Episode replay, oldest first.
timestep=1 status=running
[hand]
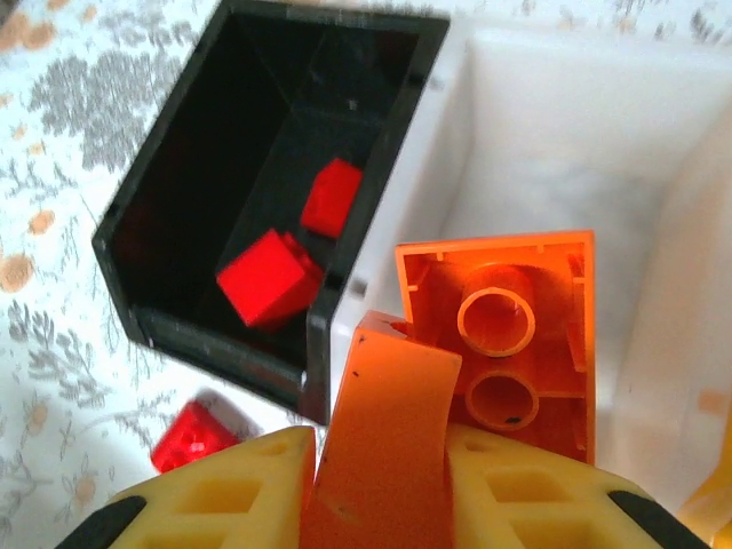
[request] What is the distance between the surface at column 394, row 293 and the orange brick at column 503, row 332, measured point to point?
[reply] 7.6 cm
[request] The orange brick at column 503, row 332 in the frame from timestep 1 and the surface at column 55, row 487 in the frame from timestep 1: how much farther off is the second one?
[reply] 15.9 cm
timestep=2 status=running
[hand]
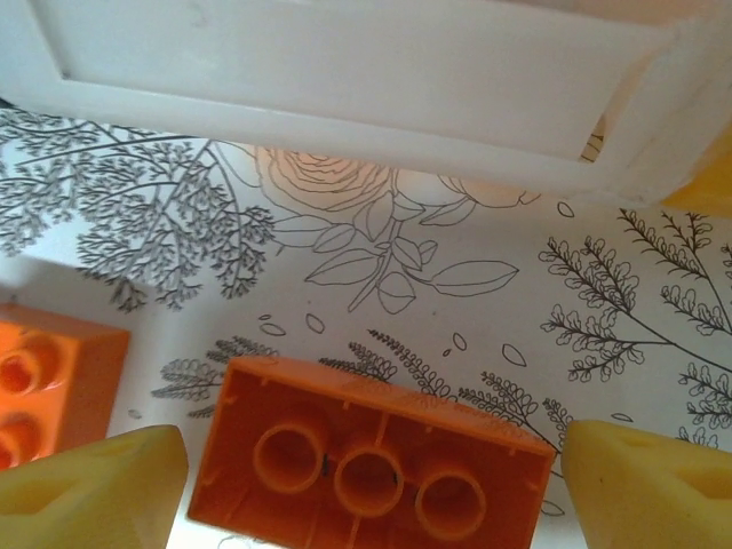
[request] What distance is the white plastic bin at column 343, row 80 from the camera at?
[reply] 7.2 cm
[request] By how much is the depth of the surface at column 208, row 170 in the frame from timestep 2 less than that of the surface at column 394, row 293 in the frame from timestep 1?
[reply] 5.6 cm
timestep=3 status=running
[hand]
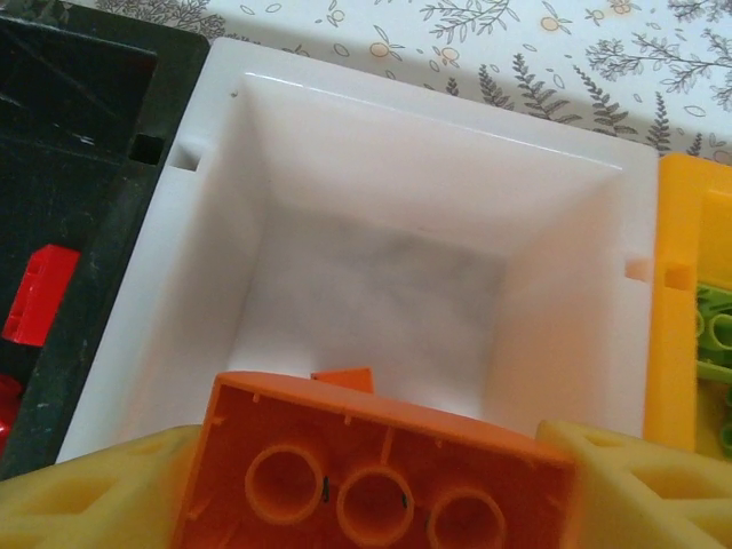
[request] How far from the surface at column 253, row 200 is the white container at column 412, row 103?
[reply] 6.2 cm
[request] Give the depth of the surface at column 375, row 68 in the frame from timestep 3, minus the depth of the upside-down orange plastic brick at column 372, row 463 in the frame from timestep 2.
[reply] 11.5 cm
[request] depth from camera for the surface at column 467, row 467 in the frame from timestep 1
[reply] 7.0 cm
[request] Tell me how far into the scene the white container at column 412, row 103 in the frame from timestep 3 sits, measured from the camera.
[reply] 11.4 cm
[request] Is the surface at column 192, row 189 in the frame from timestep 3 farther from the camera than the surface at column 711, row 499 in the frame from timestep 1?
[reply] no
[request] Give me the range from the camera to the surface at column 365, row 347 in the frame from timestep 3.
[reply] 17.3 cm
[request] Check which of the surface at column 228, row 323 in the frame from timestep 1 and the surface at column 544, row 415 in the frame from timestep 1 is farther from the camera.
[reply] the surface at column 228, row 323 in the frame from timestep 1
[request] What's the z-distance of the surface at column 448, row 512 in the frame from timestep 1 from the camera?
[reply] 7.4 cm
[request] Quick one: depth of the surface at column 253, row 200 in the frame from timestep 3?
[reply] 14.7 cm
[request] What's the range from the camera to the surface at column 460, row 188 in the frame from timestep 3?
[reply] 14.0 cm
